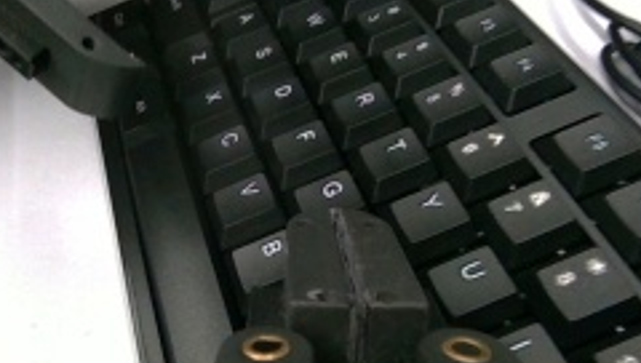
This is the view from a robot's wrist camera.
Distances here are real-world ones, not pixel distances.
As the crow flies, pixel 458,212 to pixel 602,276 is 3 cm.
The depth of pixel 188,324 is 13 cm.
Pixel 503,294 is at a depth of 12 cm.
The range from the camera to pixel 602,276 is 12 cm.
distance from pixel 503,294 to pixel 188,324 is roughly 7 cm
The camera is separated from pixel 458,212 by 13 cm.
From where the picture was taken, pixel 52,340 is about 15 cm away.
Pixel 626,302 has a depth from the camera of 12 cm.
